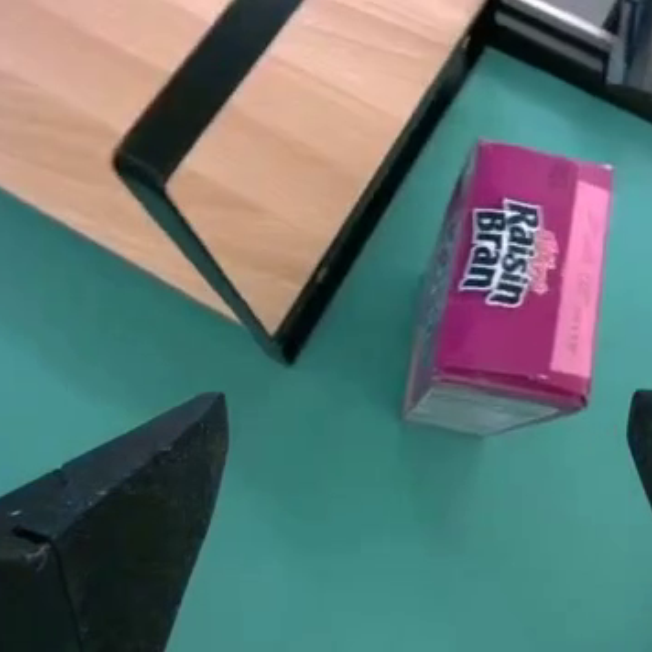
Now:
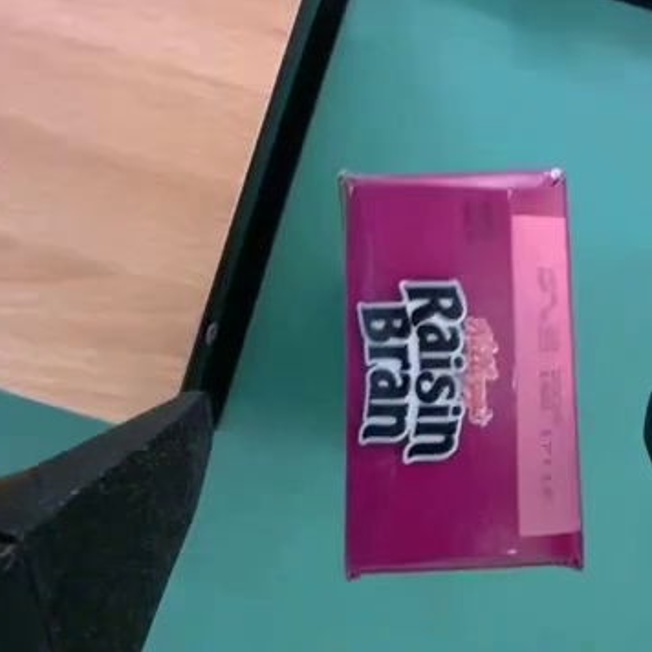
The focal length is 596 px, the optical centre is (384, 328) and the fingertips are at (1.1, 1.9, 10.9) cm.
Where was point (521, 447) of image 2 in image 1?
[561, 313]
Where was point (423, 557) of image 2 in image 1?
[487, 365]
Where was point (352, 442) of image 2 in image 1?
[454, 288]
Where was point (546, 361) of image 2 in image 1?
[585, 267]
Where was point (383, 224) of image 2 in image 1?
[499, 166]
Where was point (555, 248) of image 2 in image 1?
[600, 204]
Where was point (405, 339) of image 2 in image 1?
[501, 231]
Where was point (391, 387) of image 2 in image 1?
[486, 257]
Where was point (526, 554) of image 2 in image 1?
[551, 381]
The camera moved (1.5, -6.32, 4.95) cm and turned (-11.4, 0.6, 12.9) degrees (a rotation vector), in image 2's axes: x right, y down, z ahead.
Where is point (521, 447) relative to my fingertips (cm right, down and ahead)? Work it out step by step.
Match in image 1: (561, 313)
Lens distortion: small
With the camera's turn undone = (561, 313) rotated by (11.4, -0.6, -12.9) degrees = (538, 153)
Shift in y = 153 - 447 = -294 px
Pixels from centre = 153 - 328 = -175 px
Depth = (focal length * move down - pixels from centre * move ahead) / shift = (596 * (-6.32) - (-175) * 4.95) / (-294) = (-3766.72 - (-866.25)) / (-294) = -2900.47 / (-294) = 9.9 cm
Right of the camera = (x - centre x) * depth / focal length = (521 - 384) * 9.9 / 596 = 2.3 cm
Down from the camera = (y - centre y) * depth / focal length = (447 - 328) * 9.9 / 596 = 2.0 cm
Offset = (right, down, depth) - fingertips = (2.3, 2.0, 9.9) - (1.1, 1.9, 10.9) = (1.2, 0.1, -1.0) cm
Would the fingertips close on that exact spot? yes
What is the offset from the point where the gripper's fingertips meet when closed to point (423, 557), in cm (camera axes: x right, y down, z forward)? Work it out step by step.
Match in image 1: (487, 365)
Lens distortion: small
With the camera's turn undone = (487, 365) rotated by (11.4, -0.6, -12.9) degrees = (474, 223)
Shift in y = 223 - 557 = -334 px
Pixels from centre = 223 - 328 = -105 px
Depth = (focal length * move down - pixels from centre * move ahead) / shift = (596 * (-6.32) - (-105) * 4.95) / (-334) = (-3766.72 - (-519.75)) / (-334) = -3246.97 / (-334) = 9.7 cm
Right of the camera = (x - centre x) * depth / focal length = (423 - 384) * 9.7 / 596 = 0.6 cm
Down from the camera = (y - centre y) * depth / focal length = (557 - 328) * 9.7 / 596 = 3.7 cm
Offset = (right, down, depth) - fingertips = (0.6, 3.7, 9.7) - (1.1, 1.9, 10.9) = (-0.5, 1.8, -1.2) cm
Would the fingertips close on that exact spot? maybe
